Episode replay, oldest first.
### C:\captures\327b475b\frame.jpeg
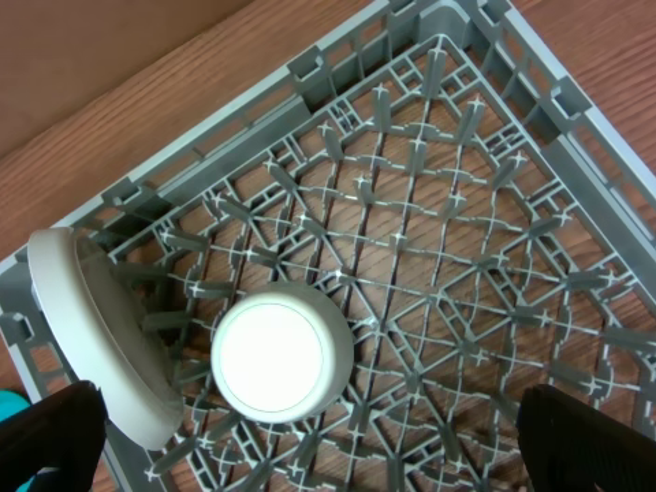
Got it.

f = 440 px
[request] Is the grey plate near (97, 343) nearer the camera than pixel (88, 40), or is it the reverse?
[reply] The grey plate near (97, 343).
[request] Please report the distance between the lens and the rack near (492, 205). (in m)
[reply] About 0.412 meters.
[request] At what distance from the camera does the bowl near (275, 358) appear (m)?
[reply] About 0.336 meters.
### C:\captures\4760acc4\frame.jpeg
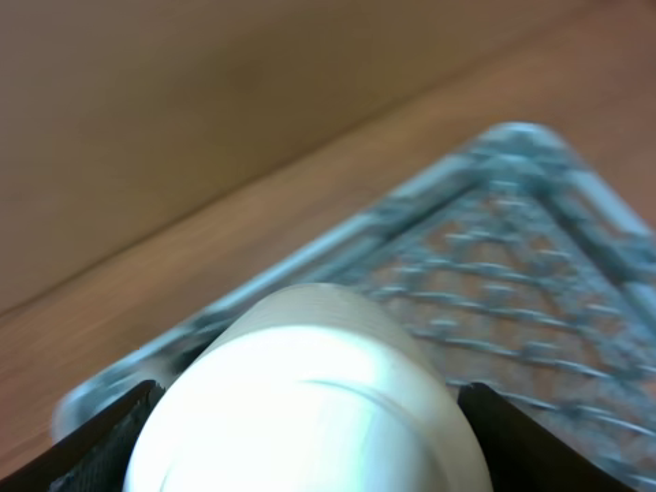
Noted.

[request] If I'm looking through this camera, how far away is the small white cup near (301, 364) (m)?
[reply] About 0.072 meters.
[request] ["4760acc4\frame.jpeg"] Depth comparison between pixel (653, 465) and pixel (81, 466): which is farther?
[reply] Pixel (653, 465).
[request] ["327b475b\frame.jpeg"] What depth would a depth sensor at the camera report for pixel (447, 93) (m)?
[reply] About 0.430 meters.
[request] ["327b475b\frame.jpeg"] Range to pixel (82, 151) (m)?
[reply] About 0.494 meters.
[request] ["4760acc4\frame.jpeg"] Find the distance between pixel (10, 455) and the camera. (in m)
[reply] About 0.477 meters.
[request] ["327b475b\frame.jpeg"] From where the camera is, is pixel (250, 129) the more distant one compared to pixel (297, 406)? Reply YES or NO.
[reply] YES.
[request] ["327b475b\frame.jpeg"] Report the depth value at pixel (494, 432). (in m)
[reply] About 0.388 meters.
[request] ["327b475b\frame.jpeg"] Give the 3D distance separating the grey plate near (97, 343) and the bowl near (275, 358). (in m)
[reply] About 0.129 meters.
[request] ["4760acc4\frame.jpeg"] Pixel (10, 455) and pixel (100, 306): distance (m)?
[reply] About 0.185 meters.
